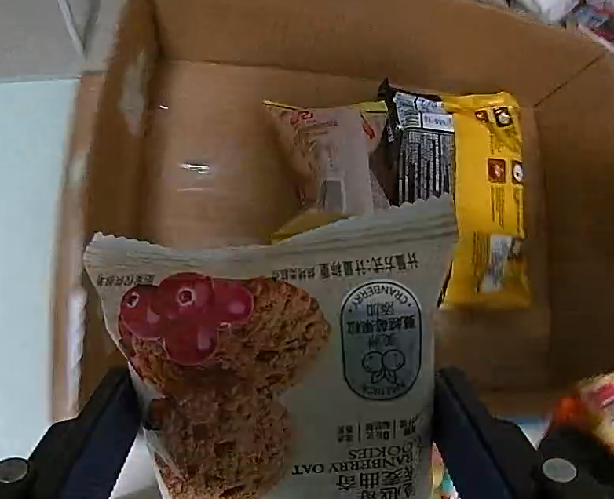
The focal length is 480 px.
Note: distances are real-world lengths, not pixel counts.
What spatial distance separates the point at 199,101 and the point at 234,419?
11.23 inches

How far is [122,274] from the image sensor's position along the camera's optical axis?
0.318 ft

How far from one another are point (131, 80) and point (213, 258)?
21.8 centimetres

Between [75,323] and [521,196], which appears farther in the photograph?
[521,196]

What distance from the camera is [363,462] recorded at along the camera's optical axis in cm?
9.8

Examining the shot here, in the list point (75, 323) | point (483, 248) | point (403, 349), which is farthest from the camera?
point (483, 248)

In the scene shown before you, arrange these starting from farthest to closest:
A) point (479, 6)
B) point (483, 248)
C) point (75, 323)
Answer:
point (483, 248) > point (479, 6) > point (75, 323)

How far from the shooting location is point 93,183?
0.723ft

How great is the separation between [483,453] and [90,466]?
0.075 meters

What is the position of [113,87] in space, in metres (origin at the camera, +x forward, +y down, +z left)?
(0.234, -0.087, 0.103)

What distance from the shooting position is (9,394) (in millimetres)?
288

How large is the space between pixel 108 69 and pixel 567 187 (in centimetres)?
34.7

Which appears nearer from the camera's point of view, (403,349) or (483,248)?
(403,349)

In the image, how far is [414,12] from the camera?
28.0 cm

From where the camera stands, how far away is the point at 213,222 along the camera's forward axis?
32.5 centimetres

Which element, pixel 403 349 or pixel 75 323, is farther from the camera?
pixel 75 323

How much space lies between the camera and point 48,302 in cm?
30.4

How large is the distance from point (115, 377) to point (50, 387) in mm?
248

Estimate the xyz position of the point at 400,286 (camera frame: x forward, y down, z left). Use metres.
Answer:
(0.094, 0.007, -0.019)

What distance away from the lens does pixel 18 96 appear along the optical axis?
316mm

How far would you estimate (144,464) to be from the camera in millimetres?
300

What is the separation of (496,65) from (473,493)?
12.96 inches

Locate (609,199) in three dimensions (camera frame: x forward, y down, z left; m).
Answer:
(0.310, -0.037, -0.227)
